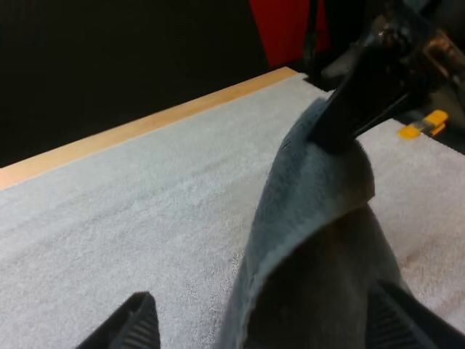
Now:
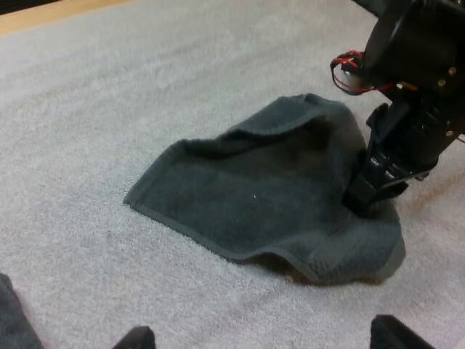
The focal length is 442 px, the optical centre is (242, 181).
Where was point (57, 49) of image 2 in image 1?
[101, 178]
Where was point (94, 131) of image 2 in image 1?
[136, 251]
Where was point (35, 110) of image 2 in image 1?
[82, 236]
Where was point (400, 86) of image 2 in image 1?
moved
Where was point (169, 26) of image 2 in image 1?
[199, 146]
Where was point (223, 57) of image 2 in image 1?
[249, 169]
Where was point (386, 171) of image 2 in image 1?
moved
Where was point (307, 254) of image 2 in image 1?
out of view
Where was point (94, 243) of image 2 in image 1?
out of view
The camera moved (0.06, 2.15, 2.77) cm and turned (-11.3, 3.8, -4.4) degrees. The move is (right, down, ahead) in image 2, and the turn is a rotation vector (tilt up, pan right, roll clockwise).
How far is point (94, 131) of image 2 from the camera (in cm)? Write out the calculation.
Match in image 1: (136, 251)
Lens distortion: small
Without the rotation = (136, 251) rotated by (11.3, -3.8, 4.4) degrees = (104, 154)
Parallax in y = 154 − 131 = 23 px
Pixels from centre = 154 − 181 = -27 px
Depth = (focal length × move down − pixels from centre × move ahead) ÷ parallax = (442 × 2.15 − (-27) × 2.77) ÷ 23 = (950.3 − (-74.79)) ÷ 23 = 1025.09 ÷ 23 = 44.6 cm
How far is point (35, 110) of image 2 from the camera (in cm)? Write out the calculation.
Match in image 1: (82, 236)
Lens distortion: small
Without the rotation = (82, 236) rotated by (11.3, -3.8, 4.4) degrees = (48, 135)
Parallax in y = 135 − 110 = 25 px
Pixels from centre = 135 − 181 = -46 px
Depth = (focal length × move down − pixels from centre × move ahead) ÷ parallax = (442 × 2.15 − (-46) × 2.77) ÷ 25 = (950.3 − (-127.42)) ÷ 25 = 1077.72 ÷ 25 = 43.1 cm
